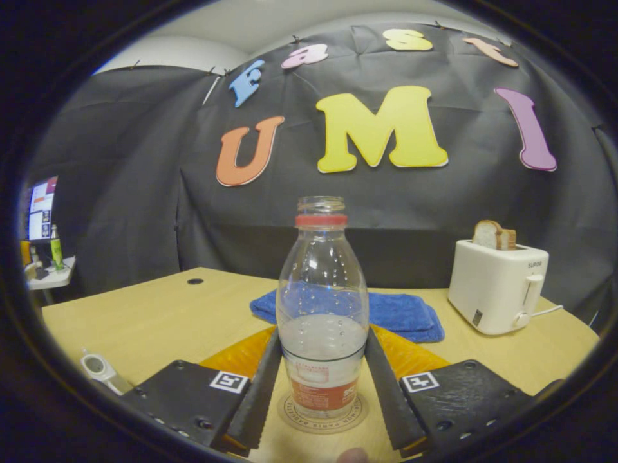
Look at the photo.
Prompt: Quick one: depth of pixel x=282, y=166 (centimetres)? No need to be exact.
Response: The camera is 64 centimetres from pixel x=282, y=166.

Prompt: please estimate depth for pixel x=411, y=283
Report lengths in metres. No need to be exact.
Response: Around 0.49 metres.

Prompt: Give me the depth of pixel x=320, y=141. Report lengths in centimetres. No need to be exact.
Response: The camera is 58 centimetres from pixel x=320, y=141.

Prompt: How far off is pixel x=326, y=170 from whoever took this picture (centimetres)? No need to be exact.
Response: 57 centimetres from the camera.

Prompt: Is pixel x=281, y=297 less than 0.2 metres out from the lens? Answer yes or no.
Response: yes

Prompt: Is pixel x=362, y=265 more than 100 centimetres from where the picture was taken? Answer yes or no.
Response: no

